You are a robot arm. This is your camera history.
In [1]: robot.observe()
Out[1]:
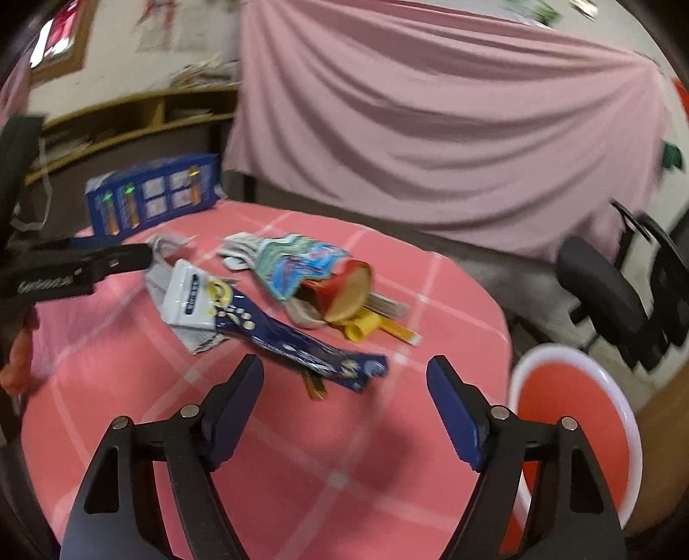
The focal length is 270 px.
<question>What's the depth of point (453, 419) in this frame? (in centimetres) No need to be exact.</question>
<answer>approximately 8 cm</answer>
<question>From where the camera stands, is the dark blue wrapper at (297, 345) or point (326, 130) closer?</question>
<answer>the dark blue wrapper at (297, 345)</answer>
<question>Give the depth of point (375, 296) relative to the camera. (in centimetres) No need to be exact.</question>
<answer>approximately 22 cm</answer>
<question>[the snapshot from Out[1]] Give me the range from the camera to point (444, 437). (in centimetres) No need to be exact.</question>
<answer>approximately 14 cm</answer>
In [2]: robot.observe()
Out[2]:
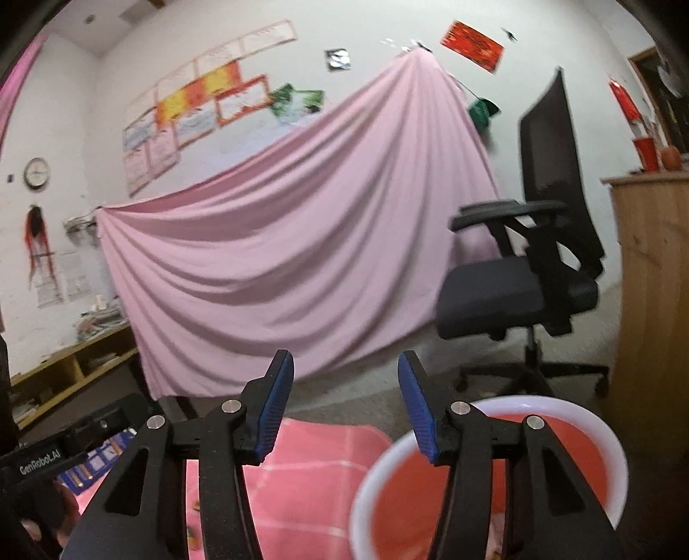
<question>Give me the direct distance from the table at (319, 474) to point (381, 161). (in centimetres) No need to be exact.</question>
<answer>approximately 100 cm</answer>
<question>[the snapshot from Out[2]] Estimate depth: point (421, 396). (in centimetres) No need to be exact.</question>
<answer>approximately 9 cm</answer>
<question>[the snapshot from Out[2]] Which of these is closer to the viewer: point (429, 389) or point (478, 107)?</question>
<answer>point (429, 389)</answer>
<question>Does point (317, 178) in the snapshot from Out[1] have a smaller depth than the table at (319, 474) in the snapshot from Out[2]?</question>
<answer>no</answer>
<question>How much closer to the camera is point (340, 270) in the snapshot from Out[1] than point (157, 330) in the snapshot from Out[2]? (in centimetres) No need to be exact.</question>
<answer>84 cm</answer>
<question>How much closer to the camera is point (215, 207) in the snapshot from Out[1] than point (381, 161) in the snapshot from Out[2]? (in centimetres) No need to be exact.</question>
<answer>59 cm</answer>
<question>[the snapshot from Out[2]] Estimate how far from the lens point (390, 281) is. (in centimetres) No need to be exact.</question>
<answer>approximately 100 cm</answer>
